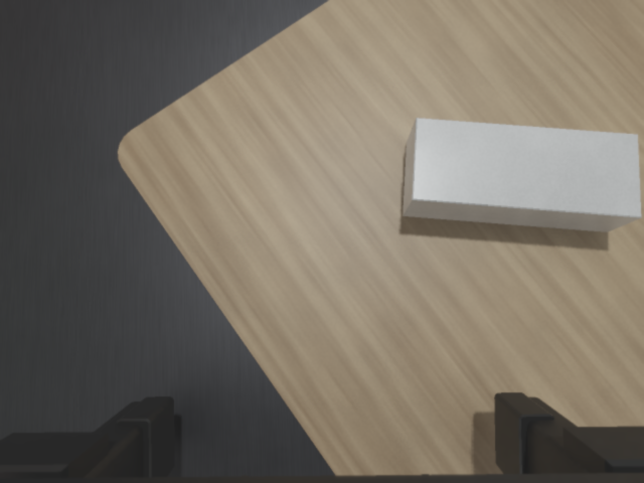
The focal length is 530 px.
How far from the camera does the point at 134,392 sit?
0.617ft

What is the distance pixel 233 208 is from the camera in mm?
201

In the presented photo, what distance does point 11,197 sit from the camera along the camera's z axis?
0.666 ft

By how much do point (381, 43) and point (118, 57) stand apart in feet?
0.352

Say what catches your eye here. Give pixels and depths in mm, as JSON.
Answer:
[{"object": "block", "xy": [521, 175], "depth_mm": 180}]

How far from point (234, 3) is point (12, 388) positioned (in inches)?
6.74

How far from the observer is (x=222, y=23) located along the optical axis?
21.8 centimetres

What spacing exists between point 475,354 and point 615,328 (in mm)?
52

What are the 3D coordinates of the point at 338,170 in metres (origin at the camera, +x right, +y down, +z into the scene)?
(0.006, -0.027, 0.204)

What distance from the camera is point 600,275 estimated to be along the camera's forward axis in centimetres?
19.6

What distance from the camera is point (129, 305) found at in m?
0.195

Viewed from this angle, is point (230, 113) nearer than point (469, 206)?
No

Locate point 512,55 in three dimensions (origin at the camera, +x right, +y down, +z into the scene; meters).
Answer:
(0.077, -0.075, 0.214)

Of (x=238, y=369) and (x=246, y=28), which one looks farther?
(x=246, y=28)

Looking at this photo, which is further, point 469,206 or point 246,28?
point 246,28

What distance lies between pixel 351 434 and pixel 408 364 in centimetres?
3.1

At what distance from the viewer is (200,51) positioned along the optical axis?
0.216 meters

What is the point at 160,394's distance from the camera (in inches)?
7.40
